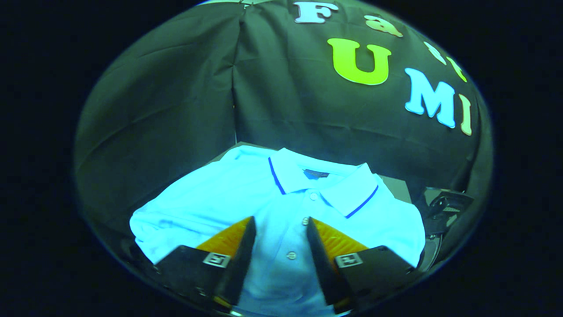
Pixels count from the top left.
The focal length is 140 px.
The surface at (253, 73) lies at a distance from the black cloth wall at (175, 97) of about 14 inches.
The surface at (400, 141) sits 22 inches from the camera.
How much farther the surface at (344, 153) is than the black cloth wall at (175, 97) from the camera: 12 inches.
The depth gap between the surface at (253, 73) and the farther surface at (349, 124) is 4 inches.
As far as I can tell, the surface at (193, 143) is 22 inches from the camera.
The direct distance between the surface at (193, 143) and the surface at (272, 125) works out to 15 inches.
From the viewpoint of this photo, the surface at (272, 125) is 27 inches away.
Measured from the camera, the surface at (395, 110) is 19 inches away.
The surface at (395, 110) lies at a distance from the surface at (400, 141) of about 7 inches.
